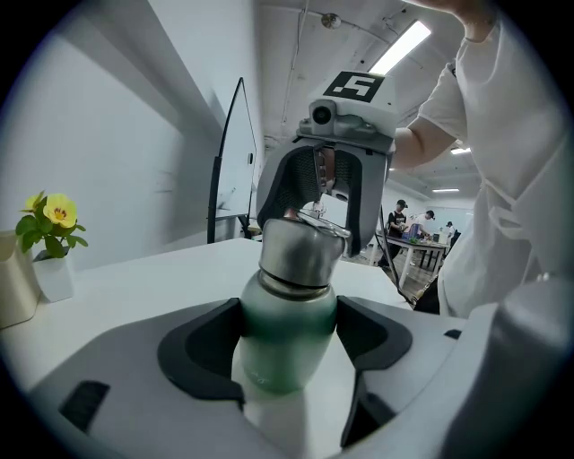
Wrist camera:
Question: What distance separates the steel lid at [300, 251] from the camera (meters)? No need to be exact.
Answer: I'd estimate 0.08 m.

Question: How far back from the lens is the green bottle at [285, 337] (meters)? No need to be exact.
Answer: 0.08 m, roughly.

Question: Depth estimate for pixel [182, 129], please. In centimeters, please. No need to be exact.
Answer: 58 cm from the camera.

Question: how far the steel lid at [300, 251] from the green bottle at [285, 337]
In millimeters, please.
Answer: Around 61 mm.

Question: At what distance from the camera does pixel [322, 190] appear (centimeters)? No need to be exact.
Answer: It's 18 cm away.

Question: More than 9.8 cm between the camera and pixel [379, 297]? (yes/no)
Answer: Yes.

